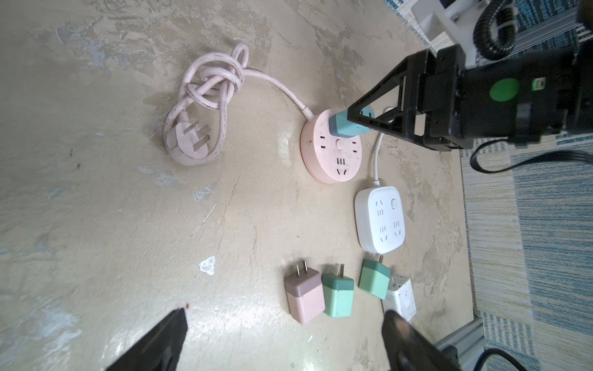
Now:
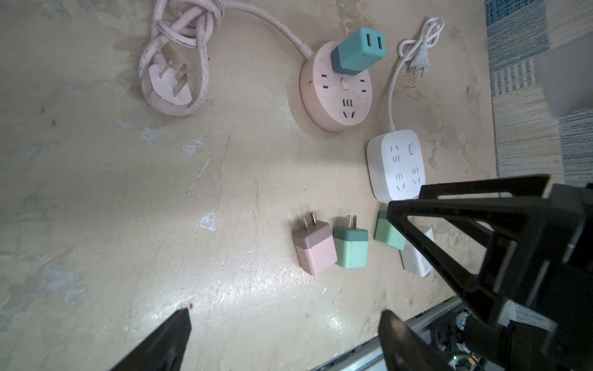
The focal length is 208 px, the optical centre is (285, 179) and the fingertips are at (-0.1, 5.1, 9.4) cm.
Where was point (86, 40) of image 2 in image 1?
[120, 94]
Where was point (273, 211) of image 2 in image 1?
[268, 257]
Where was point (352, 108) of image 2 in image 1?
[344, 166]
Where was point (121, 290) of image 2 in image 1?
[115, 334]
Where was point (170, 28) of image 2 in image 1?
[196, 92]
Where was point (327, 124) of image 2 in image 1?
[322, 178]
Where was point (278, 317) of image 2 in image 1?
[265, 366]
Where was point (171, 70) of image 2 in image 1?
[194, 128]
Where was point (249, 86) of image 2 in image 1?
[257, 140]
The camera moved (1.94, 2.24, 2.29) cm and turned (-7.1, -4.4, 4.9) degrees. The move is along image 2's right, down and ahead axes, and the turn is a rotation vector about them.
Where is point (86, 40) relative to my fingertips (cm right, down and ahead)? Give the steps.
Same point in image 1: (120, 94)
Lens distortion: small
With the camera's turn undone = (120, 94) rotated by (7.1, 4.4, -4.9) degrees = (129, 82)
Disparity in x = 129 - 86 = 43 px
Pixels from centre = 129 - 285 = -156 px
Depth = (focal length × move right - pixels from centre × move ahead) / disparity = (208 × 1.94 - (-156) × 2.29) / 43 = (403.52 - (-357.24)) / 43 = 760.76 / 43 = 17.7 cm
Right of the camera ≈ -17.0 cm
Down from the camera ≈ -11.1 cm
From the fingertips = (right, down, depth) - fingertips = (-17.0, -11.1, 17.7) - (-0.1, 5.1, 9.4) = (-16.9, -16.2, 8.3) cm
Is that point where the fingertips would close? no
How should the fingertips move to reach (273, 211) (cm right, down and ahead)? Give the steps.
Same point in image 1: (268, 257)
Lens distortion: small, but non-square pixels can throw off triangulation
Depth ≈ 23.9 cm
Right of the camera ≈ -1.3 cm
Down from the camera ≈ 3.4 cm
From the fingertips = (right, down, depth) - fingertips = (-1.3, 3.4, 23.9) - (-0.1, 5.1, 9.4) = (-1.2, -1.7, 14.5) cm
Is that point where the fingertips would close? no
